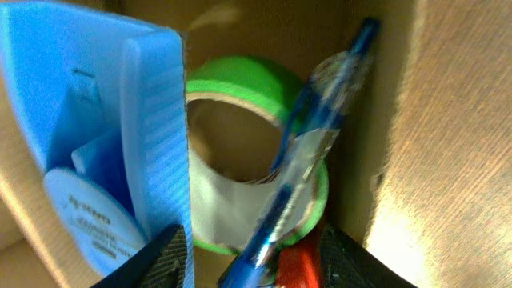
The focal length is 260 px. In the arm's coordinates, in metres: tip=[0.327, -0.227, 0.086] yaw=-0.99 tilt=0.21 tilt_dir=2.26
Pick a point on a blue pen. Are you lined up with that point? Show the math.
Blue pen: at (257, 253)
Spot straight below the gripper: (254, 236)
Offset right in the picture ~ 0.002 m
Offset up in the picture ~ 0.000 m
Picture right, in the arm's axes = (cos(yaw), sin(yaw)) = (cos(-0.99), sin(-0.99)) = (0.549, -0.836)
Picture up, in the arm's axes = (-sin(yaw), cos(yaw)) = (0.836, 0.549)
Move = offset right * picture right + offset up * picture up = 0.002 * (0.549, -0.836) + 0.000 * (0.836, 0.549) = (0.001, -0.002) m
New position = tip + move = (0.327, -0.227) + (0.001, -0.002) = (0.328, -0.229) m
Distance to move = sqrt(0.001**2 + (-0.002)**2) = 0.002 m
Lined up (within 0.02 m)? 0.002 < 0.02, so yes
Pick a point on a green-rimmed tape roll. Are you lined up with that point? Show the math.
Green-rimmed tape roll: at (244, 81)
Spot straight below the gripper: (254, 236)
Offset right in the picture ~ -0.010 m
Offset up in the picture ~ 0.050 m
Picture right, in the arm's axes = (cos(yaw), sin(yaw)) = (cos(-0.99), sin(-0.99)) = (0.549, -0.836)
Picture up, in the arm's axes = (-sin(yaw), cos(yaw)) = (0.836, 0.549)
Move = offset right * picture right + offset up * picture up = -0.010 * (0.549, -0.836) + 0.050 * (0.836, 0.549) = (0.036, 0.036) m
New position = tip + move = (0.327, -0.227) + (0.036, 0.036) = (0.363, -0.191) m
Distance to move = sqrt(0.036**2 + 0.036**2) = 0.051 m
Lined up (within 0.02 m)? 0.051 >= 0.02, so no
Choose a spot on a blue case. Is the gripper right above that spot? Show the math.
Blue case: at (93, 62)
Spot straight below the gripper: (254, 236)
Offset right in the picture ~ -0.051 m
Offset up in the picture ~ 0.060 m
Picture right, in the arm's axes = (cos(yaw), sin(yaw)) = (cos(-0.99), sin(-0.99)) = (0.549, -0.836)
Picture up, in the arm's axes = (-sin(yaw), cos(yaw)) = (0.836, 0.549)
Move = offset right * picture right + offset up * picture up = -0.051 * (0.549, -0.836) + 0.060 * (0.836, 0.549) = (0.022, 0.076) m
New position = tip + move = (0.327, -0.227) + (0.022, 0.076) = (0.349, -0.151) m
Distance to move = sqrt(0.022**2 + 0.076**2) = 0.079 m
Lined up (within 0.02 m)? 0.079 >= 0.02, so no
